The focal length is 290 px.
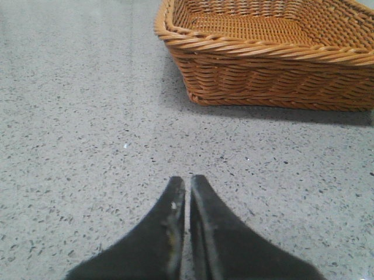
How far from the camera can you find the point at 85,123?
222 millimetres

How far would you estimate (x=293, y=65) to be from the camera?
20.8 centimetres

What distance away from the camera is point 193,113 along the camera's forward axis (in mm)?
246

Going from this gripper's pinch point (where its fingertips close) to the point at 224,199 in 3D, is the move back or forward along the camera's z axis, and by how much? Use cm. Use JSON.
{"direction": "forward", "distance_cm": 5.5}

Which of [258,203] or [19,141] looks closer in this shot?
[258,203]

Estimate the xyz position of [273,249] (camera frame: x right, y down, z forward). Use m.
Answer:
(0.019, 0.026, 0.062)

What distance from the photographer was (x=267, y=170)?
0.640 ft

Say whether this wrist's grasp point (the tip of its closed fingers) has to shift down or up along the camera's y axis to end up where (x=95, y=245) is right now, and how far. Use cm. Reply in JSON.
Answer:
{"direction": "down", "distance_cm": 2.4}

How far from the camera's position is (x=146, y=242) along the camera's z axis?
6.6 centimetres

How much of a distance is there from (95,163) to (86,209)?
1.46 inches

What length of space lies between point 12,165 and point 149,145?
8.6 centimetres

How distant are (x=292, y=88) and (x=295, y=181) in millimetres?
84

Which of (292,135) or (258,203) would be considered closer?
(258,203)

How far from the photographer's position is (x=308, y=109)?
10.35 inches

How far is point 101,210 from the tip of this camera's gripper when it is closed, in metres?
0.064

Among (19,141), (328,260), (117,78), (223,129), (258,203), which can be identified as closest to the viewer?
(328,260)

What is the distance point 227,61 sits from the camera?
209 millimetres

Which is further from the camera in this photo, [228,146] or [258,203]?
[228,146]

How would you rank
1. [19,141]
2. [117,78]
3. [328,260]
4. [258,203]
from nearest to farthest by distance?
[328,260]
[258,203]
[19,141]
[117,78]

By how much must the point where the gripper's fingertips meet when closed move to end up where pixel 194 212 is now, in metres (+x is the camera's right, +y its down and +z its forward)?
(0.003, -0.005, -0.020)

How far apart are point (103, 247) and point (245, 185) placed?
0.090 metres

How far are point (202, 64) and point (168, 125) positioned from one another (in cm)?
5.4

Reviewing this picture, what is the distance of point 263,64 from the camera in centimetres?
20.9

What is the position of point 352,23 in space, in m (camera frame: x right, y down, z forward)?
(0.195, -0.123, 0.344)

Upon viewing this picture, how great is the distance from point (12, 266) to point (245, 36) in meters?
0.363

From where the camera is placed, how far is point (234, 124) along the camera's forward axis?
0.776 ft

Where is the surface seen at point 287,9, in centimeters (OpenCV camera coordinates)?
(16.4, -19.6, 47.9)
